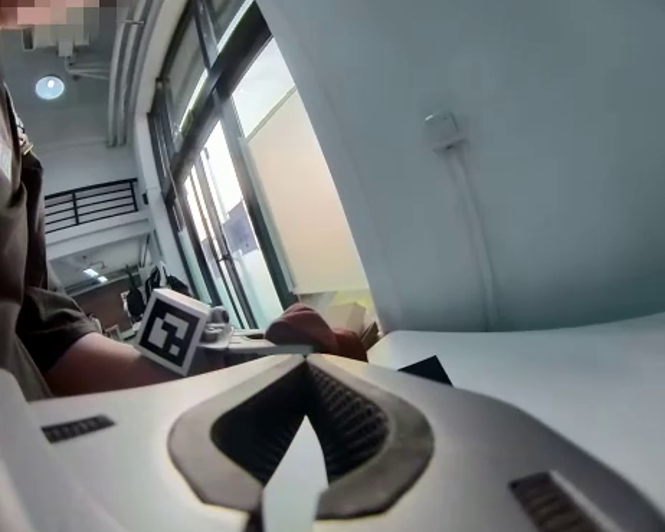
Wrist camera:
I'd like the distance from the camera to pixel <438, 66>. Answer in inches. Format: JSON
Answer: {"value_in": 16.2}
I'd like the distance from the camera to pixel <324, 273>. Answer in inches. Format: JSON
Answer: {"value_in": 50.6}
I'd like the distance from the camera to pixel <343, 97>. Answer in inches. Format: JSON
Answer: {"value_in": 22.9}
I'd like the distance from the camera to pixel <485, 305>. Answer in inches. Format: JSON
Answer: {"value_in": 21.7}
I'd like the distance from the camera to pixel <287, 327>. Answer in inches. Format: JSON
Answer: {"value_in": 8.8}
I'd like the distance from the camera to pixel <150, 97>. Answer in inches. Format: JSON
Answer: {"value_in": 85.3}
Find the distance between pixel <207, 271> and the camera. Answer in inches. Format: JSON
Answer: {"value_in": 95.9}
